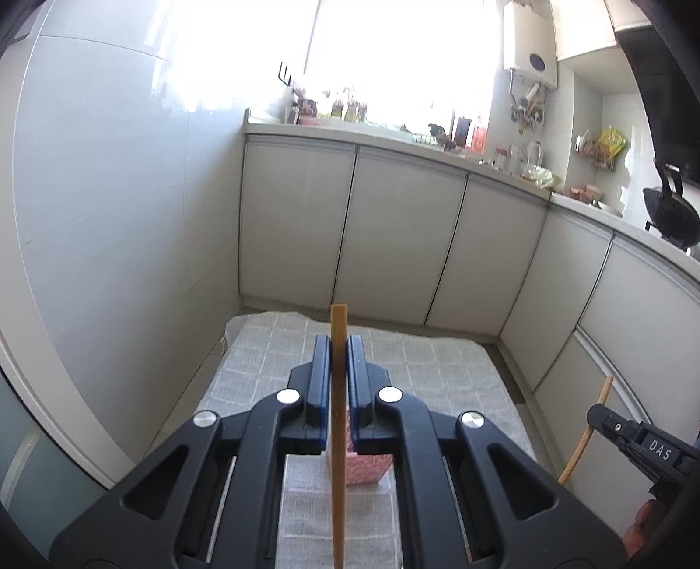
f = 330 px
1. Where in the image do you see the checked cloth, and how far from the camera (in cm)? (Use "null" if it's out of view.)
(438, 377), 49.4 centimeters
